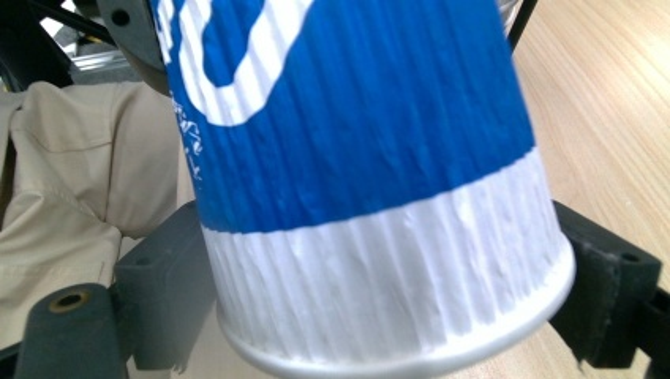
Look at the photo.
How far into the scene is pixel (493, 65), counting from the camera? 5.2 centimeters
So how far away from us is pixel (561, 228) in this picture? 7.3 centimeters
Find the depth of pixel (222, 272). 6.4 centimeters
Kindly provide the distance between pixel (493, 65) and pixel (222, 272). 5.8 centimeters
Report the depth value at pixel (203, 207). 6.3 centimeters
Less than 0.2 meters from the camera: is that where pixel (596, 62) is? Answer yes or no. No
